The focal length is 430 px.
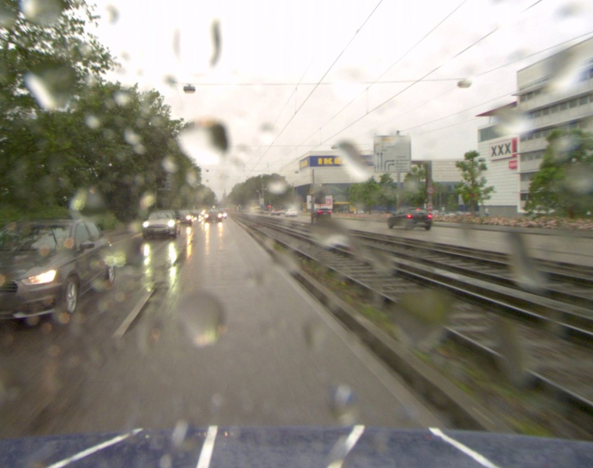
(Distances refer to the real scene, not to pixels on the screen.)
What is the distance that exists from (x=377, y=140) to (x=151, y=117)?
21.6 metres

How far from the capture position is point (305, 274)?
10532mm

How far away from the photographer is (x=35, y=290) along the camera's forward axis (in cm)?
517

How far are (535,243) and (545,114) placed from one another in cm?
6769

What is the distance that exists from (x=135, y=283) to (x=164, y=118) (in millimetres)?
44350

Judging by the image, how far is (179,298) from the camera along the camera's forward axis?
25.0 ft

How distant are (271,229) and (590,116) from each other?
5821 cm

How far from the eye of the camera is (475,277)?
35.7 ft

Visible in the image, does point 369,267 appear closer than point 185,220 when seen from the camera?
Yes

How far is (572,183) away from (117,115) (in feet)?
125

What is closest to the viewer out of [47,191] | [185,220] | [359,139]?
[47,191]

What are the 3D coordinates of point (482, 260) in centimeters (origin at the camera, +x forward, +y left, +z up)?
(1449, -530, -75)

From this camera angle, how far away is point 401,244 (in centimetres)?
1853

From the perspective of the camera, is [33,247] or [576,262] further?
[576,262]

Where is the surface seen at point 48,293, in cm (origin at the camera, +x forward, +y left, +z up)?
(526, 333, -81)

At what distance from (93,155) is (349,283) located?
33.4 metres

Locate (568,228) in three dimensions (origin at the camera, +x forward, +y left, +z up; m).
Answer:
(30.64, -16.08, 0.46)

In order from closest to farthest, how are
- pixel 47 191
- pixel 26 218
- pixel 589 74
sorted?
1. pixel 26 218
2. pixel 47 191
3. pixel 589 74

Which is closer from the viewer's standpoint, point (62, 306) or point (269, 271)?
point (62, 306)

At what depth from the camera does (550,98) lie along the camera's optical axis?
76.4 metres

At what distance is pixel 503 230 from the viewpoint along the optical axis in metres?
30.8

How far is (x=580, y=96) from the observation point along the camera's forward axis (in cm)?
7080

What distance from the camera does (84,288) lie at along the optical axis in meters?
6.31
